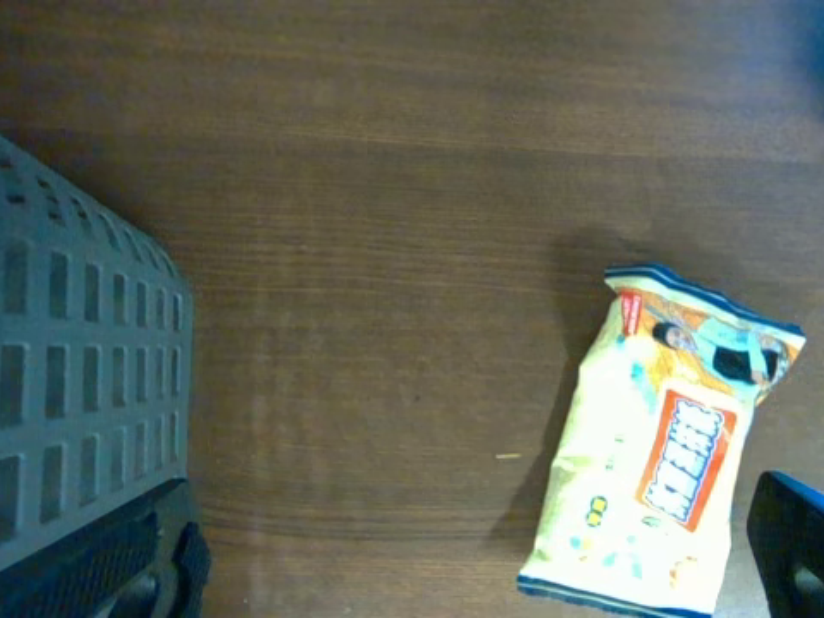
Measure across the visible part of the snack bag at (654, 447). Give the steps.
Physical span: about 11.0 cm
Edge pixels: (567, 422), (737, 471)
Span in pixels = sqrt((737 - 567)^2 + (471 - 422)^2) = 177 px
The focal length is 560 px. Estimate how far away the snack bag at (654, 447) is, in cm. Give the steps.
Depth = focal length * physical span / span in pixels = 560 * 11.0 / 177 = 34.8 cm
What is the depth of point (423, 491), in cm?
36.8
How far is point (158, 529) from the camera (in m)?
0.09
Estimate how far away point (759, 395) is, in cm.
34.1
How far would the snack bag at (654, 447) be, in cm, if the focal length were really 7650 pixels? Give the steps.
Depth = focal length * physical span / span in pixels = 7650 * 11.0 / 177 = 475.4 cm
